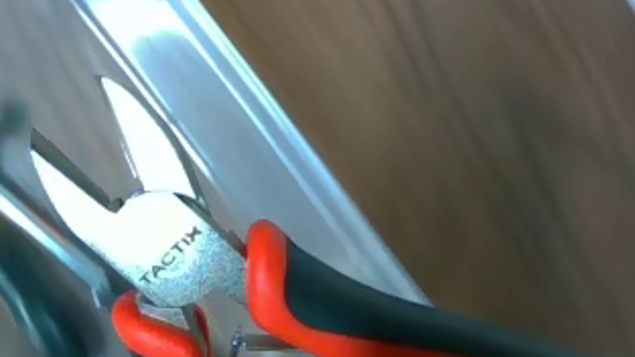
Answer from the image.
Q: Is the spot at pixel (585,84) located more distant from the camera compared to the spot at pixel (49,341)?
A: yep
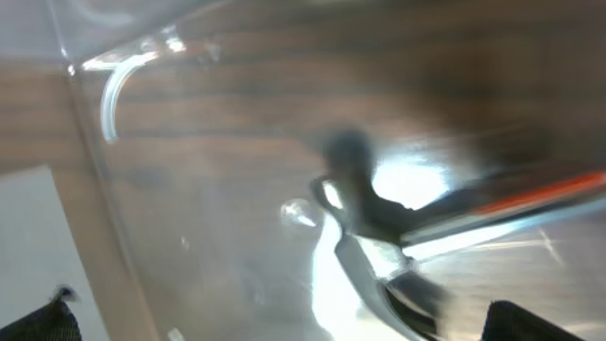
Q: Is the spot at pixel (127,306) located more distant from the camera compared to the spot at pixel (540,114)?
A: yep
